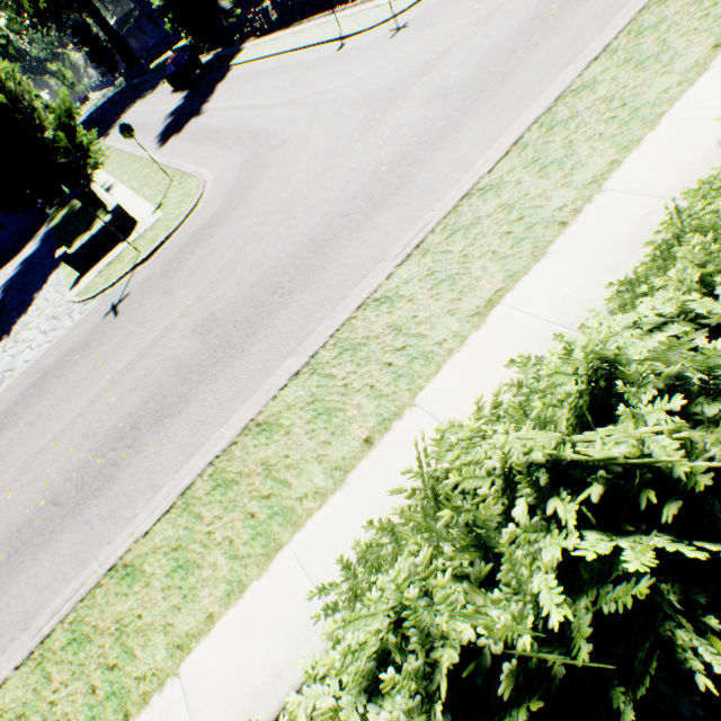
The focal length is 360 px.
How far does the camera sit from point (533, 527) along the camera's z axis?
2424mm

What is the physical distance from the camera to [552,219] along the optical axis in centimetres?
513

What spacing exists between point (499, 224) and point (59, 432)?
10.0 m

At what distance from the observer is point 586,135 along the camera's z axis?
575 centimetres

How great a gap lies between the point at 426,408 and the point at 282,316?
3661 mm

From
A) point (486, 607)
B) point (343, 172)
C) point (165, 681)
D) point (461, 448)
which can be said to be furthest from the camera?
point (343, 172)

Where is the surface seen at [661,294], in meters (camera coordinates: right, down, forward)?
(2.82, -0.62, 3.38)

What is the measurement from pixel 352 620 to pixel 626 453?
2164mm

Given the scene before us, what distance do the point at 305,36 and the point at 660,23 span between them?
59.9ft

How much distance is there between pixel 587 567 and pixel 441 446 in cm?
123

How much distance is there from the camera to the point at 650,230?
4.39 m

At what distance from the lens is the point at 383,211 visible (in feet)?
23.9

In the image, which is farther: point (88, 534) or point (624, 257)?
point (88, 534)

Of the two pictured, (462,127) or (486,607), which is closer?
(486,607)

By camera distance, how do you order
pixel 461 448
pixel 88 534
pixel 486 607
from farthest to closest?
pixel 88 534
pixel 461 448
pixel 486 607

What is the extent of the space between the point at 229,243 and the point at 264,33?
25.0 meters

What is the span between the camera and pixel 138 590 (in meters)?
4.81

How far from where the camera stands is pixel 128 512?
5848 millimetres

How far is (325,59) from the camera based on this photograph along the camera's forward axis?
1524cm

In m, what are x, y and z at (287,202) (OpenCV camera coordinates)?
(-1.89, -4.11, 9.36)

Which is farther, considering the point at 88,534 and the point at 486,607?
the point at 88,534

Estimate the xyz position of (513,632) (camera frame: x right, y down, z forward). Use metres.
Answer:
(0.89, 1.58, 2.10)

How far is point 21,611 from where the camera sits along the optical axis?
5695 mm
